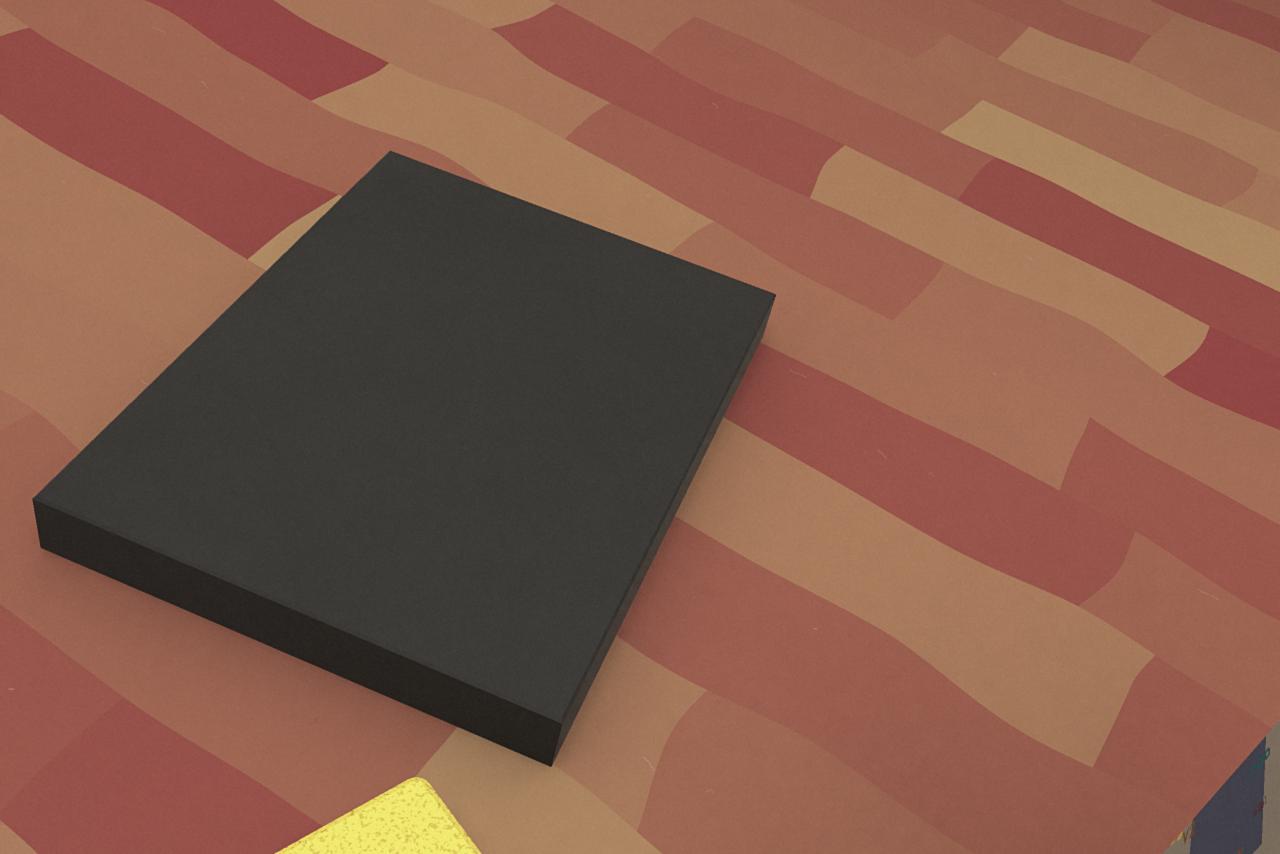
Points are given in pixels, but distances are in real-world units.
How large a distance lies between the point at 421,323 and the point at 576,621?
0.123m

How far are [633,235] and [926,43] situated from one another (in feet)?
0.824

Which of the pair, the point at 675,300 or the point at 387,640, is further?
the point at 675,300

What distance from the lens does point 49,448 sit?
39.8cm

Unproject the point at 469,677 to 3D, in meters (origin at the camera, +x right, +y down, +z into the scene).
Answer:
(-0.042, 0.062, 0.342)

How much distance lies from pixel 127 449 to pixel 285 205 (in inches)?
6.01

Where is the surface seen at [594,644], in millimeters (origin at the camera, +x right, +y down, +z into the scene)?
(-12, 56, 357)

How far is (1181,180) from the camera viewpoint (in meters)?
0.639

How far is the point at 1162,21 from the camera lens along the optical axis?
0.767m

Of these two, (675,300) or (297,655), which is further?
(675,300)

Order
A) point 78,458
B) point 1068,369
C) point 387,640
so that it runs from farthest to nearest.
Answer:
point 1068,369 → point 78,458 → point 387,640

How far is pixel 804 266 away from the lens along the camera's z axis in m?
0.533

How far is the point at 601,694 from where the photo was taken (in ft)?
1.220

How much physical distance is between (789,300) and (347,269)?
0.166m

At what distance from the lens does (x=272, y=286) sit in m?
0.435

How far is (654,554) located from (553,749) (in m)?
0.078

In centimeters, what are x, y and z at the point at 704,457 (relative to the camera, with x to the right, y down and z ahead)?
(2.1, 1.0, 44.6)

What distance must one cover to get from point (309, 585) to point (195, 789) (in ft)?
0.184

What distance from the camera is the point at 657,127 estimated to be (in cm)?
58.7

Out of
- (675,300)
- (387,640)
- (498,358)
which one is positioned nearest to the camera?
(387,640)

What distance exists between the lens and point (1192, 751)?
396mm

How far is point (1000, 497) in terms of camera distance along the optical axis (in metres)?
0.458

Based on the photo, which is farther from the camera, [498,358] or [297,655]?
[498,358]
